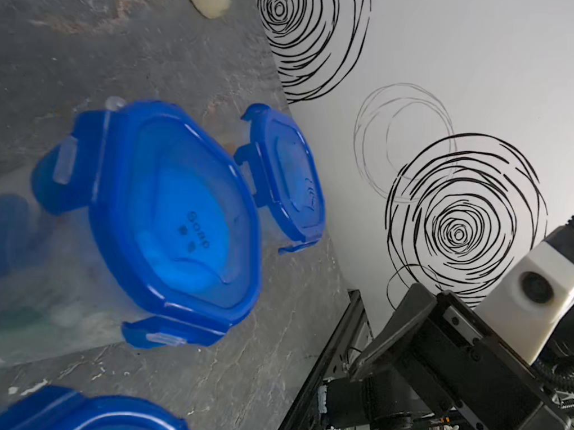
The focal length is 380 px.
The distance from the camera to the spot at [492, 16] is 61.0cm.
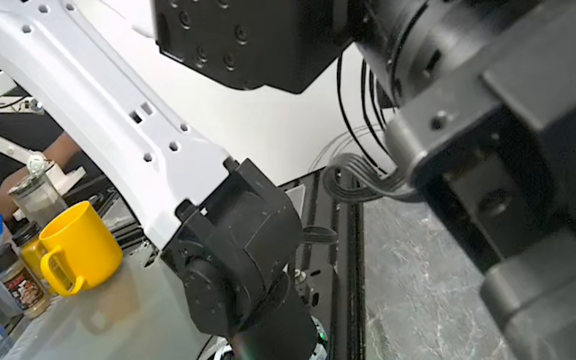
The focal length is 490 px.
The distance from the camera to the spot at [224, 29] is 17.8cm.
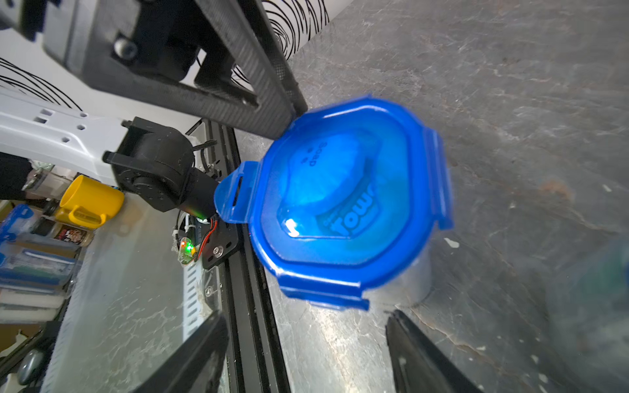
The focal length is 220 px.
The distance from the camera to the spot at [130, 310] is 37.0cm.
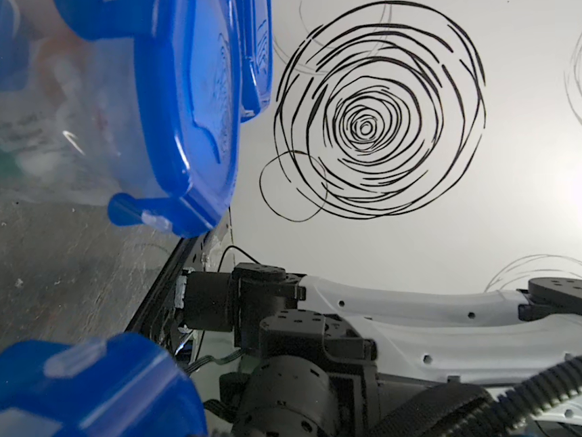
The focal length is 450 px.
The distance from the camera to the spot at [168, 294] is 47.1cm.
